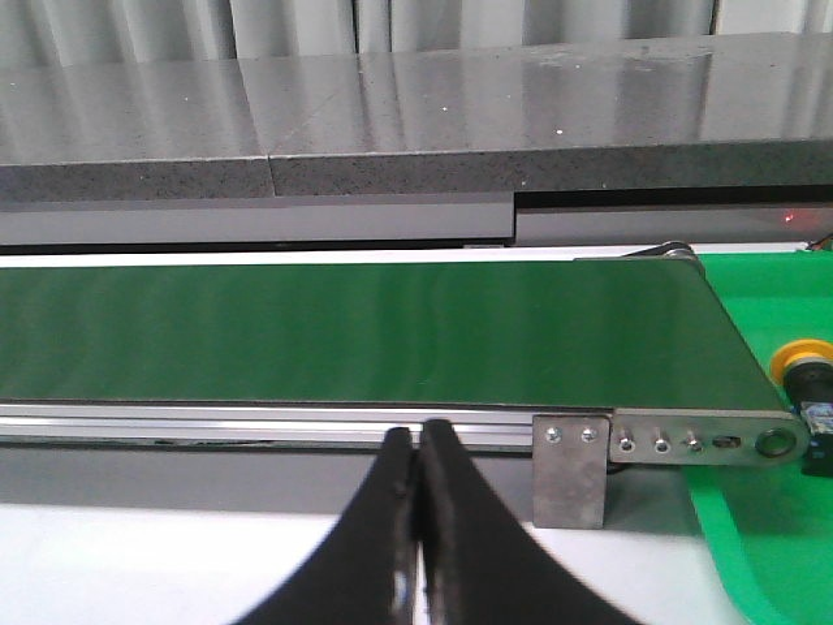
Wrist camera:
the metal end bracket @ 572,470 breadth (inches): 1.3
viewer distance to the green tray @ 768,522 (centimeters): 30.4
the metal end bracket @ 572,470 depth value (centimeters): 29.5
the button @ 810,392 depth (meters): 0.340
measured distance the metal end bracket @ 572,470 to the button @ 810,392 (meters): 0.146
